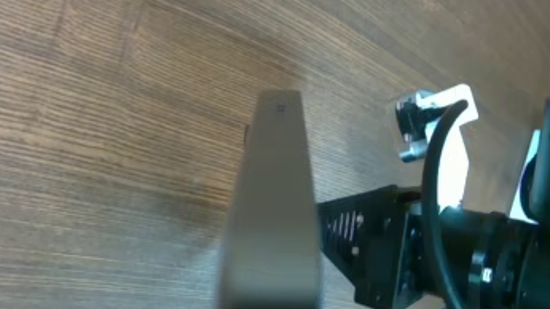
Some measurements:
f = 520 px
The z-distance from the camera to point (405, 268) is 11.4in.
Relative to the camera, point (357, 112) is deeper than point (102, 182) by 4.8in.
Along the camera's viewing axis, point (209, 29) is 12.7in out.
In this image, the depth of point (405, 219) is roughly 11.1in.
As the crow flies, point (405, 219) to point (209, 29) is 6.4in.
